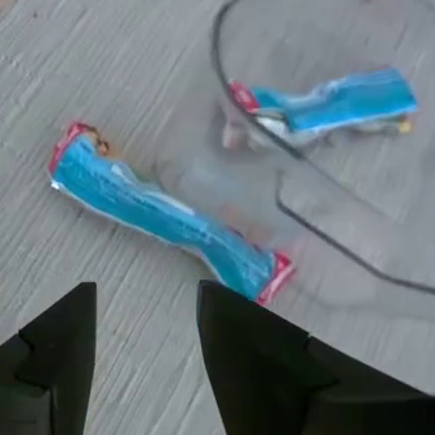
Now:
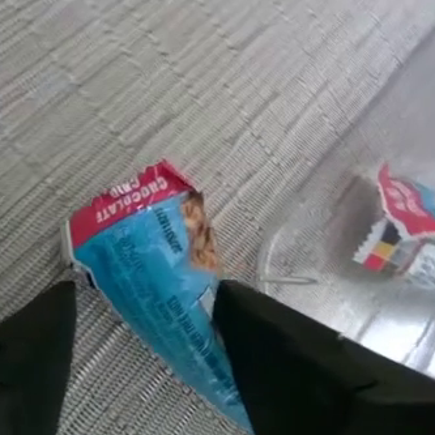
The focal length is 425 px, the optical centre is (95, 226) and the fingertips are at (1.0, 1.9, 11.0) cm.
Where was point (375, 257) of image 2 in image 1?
[234, 139]
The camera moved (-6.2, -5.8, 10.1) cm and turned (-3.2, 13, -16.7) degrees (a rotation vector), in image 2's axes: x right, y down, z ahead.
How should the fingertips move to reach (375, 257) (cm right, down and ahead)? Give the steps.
In image 1: (234, 139)
Lens distortion: small
Without the rotation = (234, 139) rotated by (3.2, -13, 16.7) degrees = (156, 148)
Disparity in x = 156 - 375 = -219 px
Pixels from centre = 156 - 95 = 61 px
Depth = (focal length × move right - pixels from centre × move ahead) / disparity = (425 × (-6.2) - 61 × 10.1) / (-219) = (-2635 - 616.1) / (-219) = -3251.1 / (-219) = 14.8 cm
Right of the camera ≈ 9.9 cm
Down from the camera ≈ 1.1 cm
Offset = (right, down, depth) - fingertips = (9.9, 1.1, 14.8) - (1.0, 1.9, 11.0) = (8.9, -0.8, 3.8) cm
Between the fingers? no
